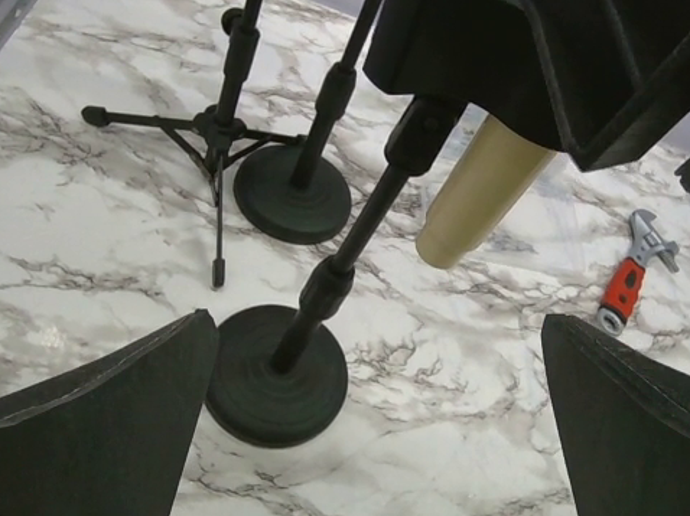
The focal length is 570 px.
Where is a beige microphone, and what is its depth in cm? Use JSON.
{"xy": [500, 163], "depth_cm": 22.6}
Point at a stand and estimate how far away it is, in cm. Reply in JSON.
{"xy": [279, 384], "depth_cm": 40.3}
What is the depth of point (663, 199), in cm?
83.1
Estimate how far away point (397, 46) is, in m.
0.18
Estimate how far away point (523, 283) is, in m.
0.60
